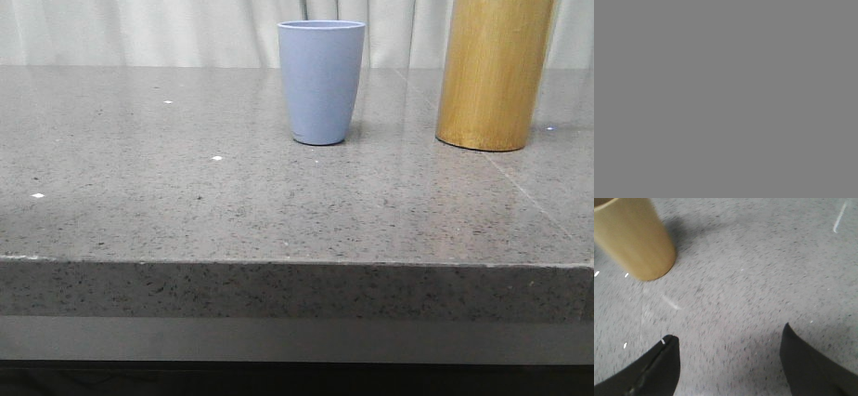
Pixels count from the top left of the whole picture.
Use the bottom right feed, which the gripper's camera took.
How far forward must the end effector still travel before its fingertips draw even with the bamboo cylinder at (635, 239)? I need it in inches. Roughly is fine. 6 inches
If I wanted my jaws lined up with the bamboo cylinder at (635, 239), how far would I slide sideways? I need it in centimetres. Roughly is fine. left: 11 centimetres
